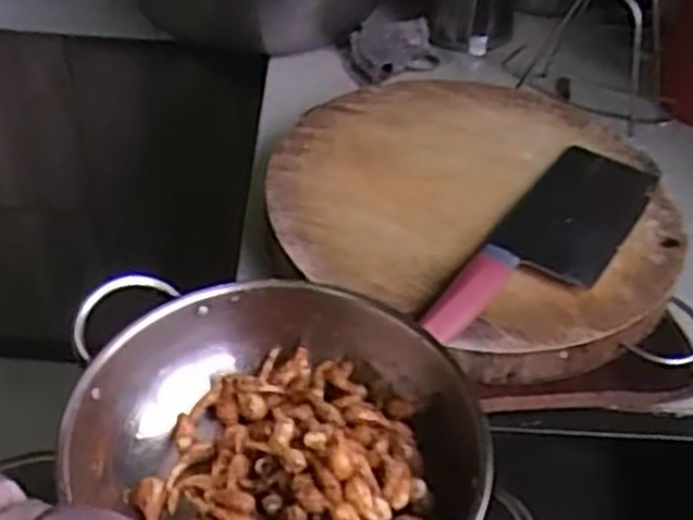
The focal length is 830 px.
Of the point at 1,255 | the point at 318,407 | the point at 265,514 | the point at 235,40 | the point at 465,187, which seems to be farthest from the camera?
the point at 1,255

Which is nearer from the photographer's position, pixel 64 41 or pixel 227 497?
pixel 227 497

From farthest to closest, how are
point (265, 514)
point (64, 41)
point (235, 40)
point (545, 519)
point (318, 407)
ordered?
1. point (64, 41)
2. point (235, 40)
3. point (545, 519)
4. point (318, 407)
5. point (265, 514)

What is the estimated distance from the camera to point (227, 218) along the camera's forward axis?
1275 mm

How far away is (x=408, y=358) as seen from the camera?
57.9cm

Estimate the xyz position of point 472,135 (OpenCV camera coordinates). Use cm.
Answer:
(12.4, -12.2, 81.9)

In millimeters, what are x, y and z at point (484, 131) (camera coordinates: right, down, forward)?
(136, -127, 825)

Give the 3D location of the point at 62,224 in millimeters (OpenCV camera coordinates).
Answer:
(-464, -58, 1348)

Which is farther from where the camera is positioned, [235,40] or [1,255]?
[1,255]

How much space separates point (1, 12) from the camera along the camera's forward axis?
1.082 meters

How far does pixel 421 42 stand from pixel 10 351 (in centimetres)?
108.6

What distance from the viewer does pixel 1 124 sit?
3.895ft

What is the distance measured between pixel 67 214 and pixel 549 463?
3.118ft

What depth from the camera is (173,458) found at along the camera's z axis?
21.34 inches

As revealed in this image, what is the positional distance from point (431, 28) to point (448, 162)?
36.8cm

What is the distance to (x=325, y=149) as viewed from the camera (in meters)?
0.774

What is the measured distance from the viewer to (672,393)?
2.076ft

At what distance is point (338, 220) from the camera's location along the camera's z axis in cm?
70.3

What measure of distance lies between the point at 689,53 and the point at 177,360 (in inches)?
26.97

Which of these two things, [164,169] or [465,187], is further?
[164,169]

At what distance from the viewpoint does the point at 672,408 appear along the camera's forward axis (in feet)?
2.056

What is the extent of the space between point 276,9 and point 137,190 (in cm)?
45.8

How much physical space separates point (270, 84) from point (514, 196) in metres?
0.405
